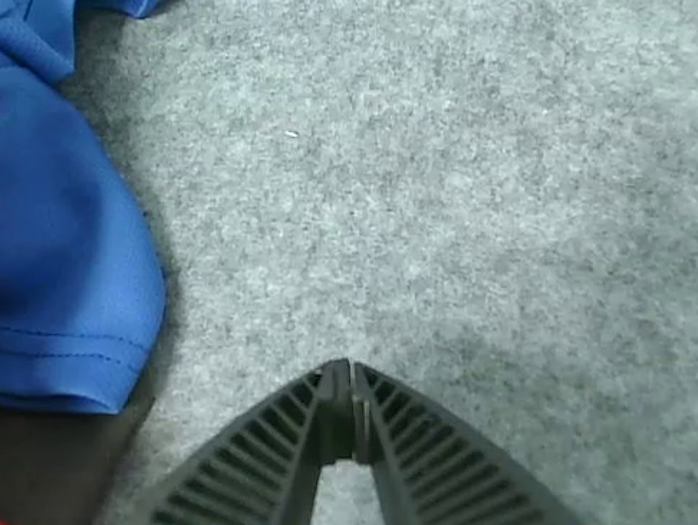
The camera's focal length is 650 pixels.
- Let me check the distance from the surface at x=309, y=460 to the surface at x=352, y=338.
- 6.3 centimeters.
- Does the surface at x=352, y=338 lie beyond 30 centimeters of the camera? Reply YES or NO.
- NO.
- Which sits closer to the camera, the surface at x=364, y=309 or the surface at x=185, y=156, in this frame?
- The surface at x=364, y=309.
- What is the depth value of the surface at x=570, y=101?
- 18.3 centimeters.
- Between the surface at x=309, y=460 and the surface at x=454, y=176, which is at greater depth?
- The surface at x=454, y=176.
